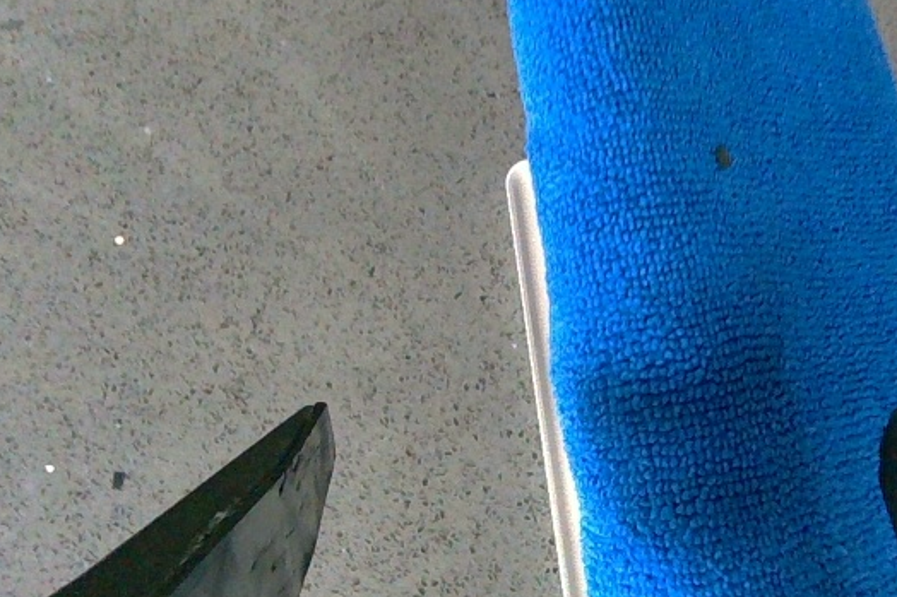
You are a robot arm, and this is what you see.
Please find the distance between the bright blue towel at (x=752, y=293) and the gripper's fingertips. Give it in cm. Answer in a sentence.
The distance separating the bright blue towel from the fingertips is 4.2 cm.
